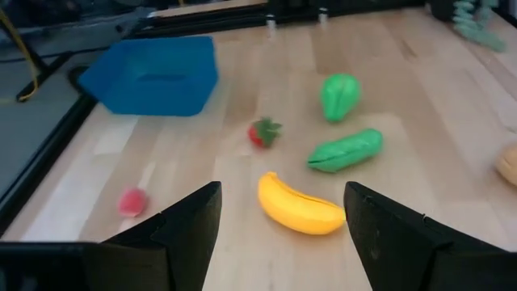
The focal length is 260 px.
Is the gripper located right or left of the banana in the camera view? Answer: Left.
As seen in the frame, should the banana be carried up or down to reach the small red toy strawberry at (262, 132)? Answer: Up.
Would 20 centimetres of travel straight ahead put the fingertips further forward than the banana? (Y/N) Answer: Y.
